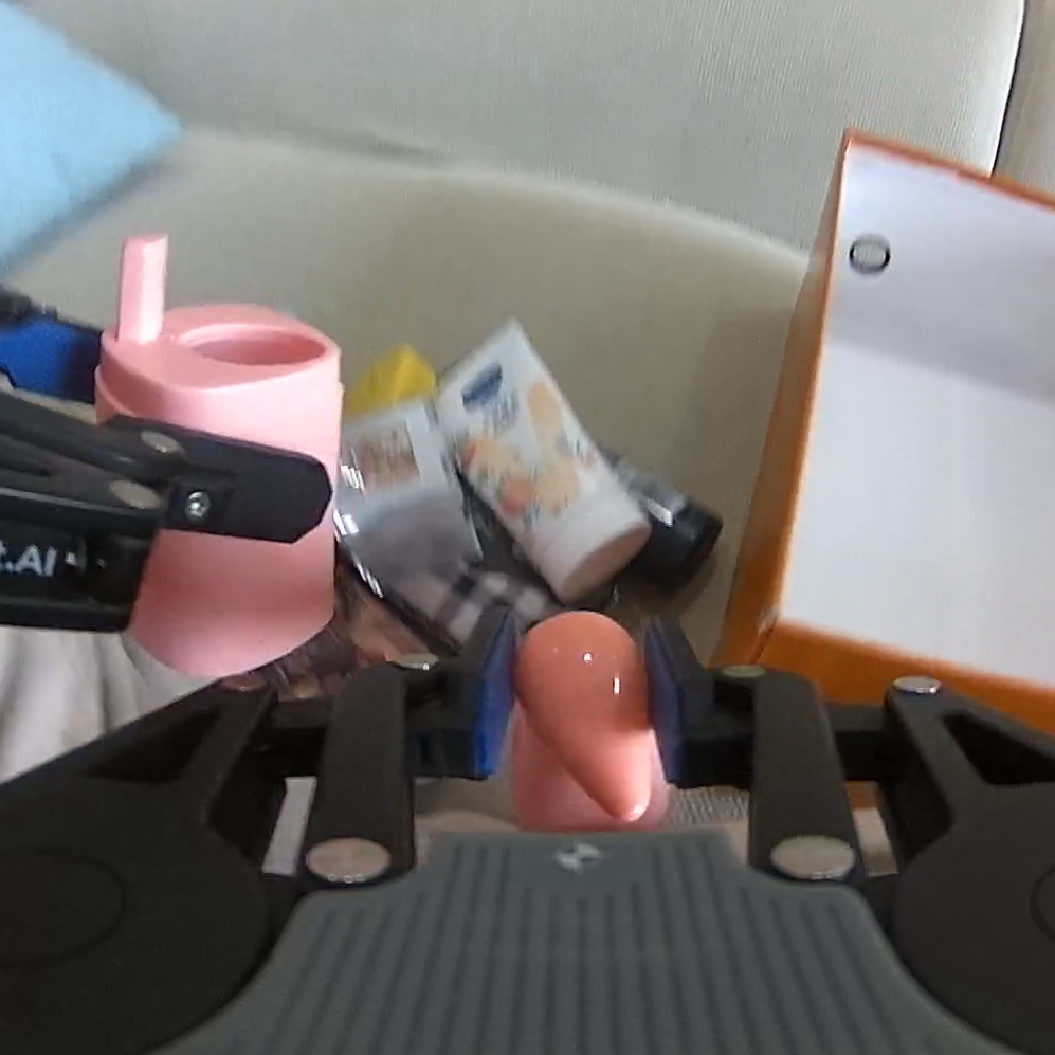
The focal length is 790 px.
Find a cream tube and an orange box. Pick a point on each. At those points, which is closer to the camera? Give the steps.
Cream tube: pixel (528, 458), depth ≈ 29.5 cm
Orange box: pixel (1021, 487), depth ≈ 36.5 cm
Depths: 29.5 < 36.5
Closer: cream tube
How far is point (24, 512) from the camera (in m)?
0.080
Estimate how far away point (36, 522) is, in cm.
8.3
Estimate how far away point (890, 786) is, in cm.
8.1
